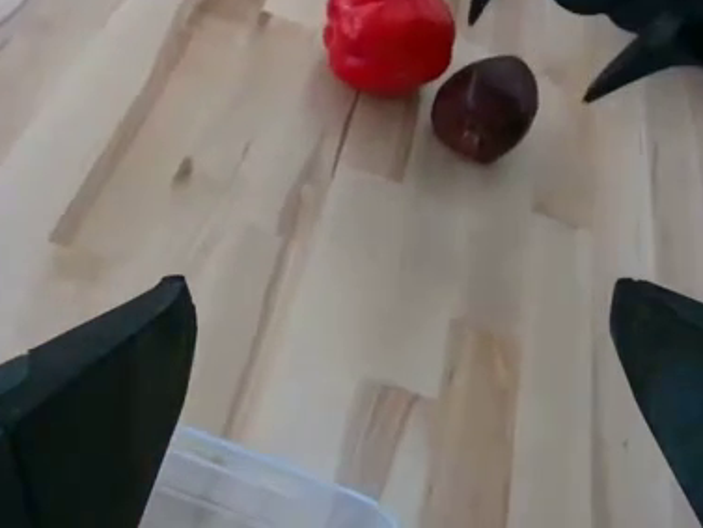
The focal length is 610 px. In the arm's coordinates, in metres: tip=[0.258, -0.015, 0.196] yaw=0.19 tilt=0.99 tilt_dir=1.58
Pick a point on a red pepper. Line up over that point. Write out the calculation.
Red pepper: at (388, 32)
Going straight down, the gripper lands at: (262, 497)
Gap right in the picture ≈ 0.048 m
Gap up in the picture ≈ 0.254 m
Picture right, in the arm's axes = (cos(yaw), sin(yaw)) = (cos(0.19), sin(0.19)) = (0.982, 0.189)
Picture up, in the arm's axes = (-sin(yaw), cos(yaw)) = (-0.189, 0.982)
Move = gap right · picture right + gap up · picture up = 0.048 · (0.982, 0.189) + 0.254 · (-0.189, 0.982) = (-0.001, 0.259) m
New position = tip + move = (0.258, -0.015) + (-0.001, 0.259) = (0.257, 0.244) m
Length of the move = √((-0.001)² + 0.259²) = 0.259 m
Already lined up (within 0.02 m)? 0.259 ≥ 0.02, so no
